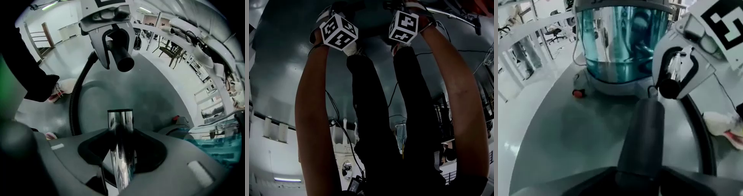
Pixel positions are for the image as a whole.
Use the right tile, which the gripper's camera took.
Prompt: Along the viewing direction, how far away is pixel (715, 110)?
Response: 0.328 m

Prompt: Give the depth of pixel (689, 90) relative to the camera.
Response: 0.154 m

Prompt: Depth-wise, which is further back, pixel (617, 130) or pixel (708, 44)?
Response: pixel (617, 130)

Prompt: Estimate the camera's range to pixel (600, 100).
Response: 0.407 m

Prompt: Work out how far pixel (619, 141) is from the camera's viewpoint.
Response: 0.277 m

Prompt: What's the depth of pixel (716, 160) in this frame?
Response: 0.188 m

